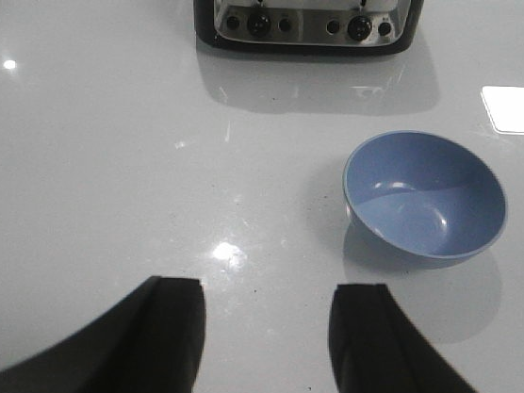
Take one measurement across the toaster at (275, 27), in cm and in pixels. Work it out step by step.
Physical span ≈ 25.9 cm
Opposite edges: (195, 27), (416, 27)
Span in pixels = 416 - 195 = 221 px
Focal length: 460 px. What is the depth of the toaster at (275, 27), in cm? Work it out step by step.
Distance from the camera = focal length * physical span / span in pixels = 460 * 25.9 / 221 = 53.9 cm
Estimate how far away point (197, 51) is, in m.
0.575
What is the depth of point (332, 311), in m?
0.110
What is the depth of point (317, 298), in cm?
38.2
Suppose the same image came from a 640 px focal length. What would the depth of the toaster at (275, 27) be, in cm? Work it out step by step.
Distance from the camera = focal length * physical span / span in pixels = 640 * 25.9 / 221 = 75.0 cm
